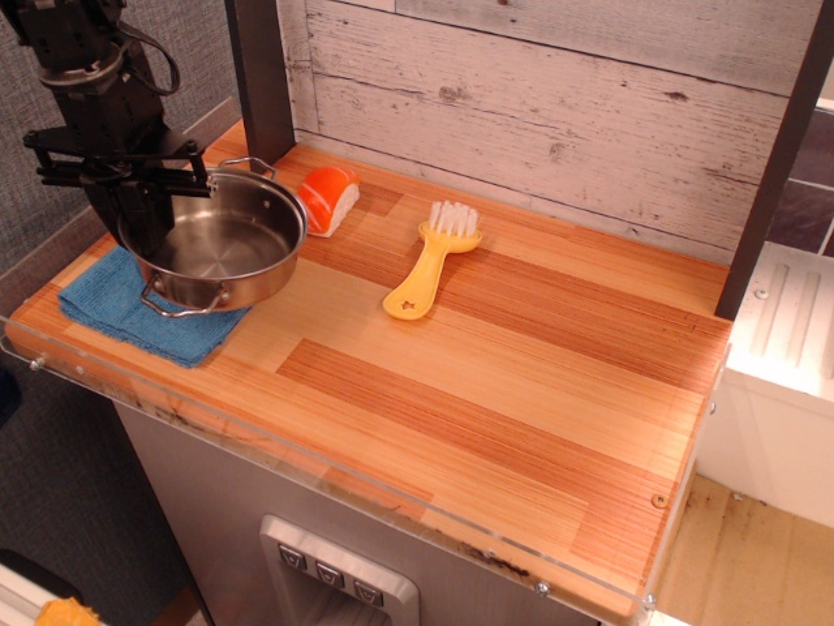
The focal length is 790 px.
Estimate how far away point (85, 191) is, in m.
0.424
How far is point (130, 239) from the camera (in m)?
0.452
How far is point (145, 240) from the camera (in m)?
0.443
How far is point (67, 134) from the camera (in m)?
0.423
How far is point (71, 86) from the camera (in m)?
0.371
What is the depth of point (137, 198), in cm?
41.9
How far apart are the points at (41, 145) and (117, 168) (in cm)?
4.0
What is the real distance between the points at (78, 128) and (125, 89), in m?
0.031
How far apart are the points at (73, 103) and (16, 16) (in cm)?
4.4
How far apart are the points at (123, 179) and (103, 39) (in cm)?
7.4
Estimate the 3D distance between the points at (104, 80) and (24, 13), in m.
0.042
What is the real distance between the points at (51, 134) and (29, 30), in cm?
7.5
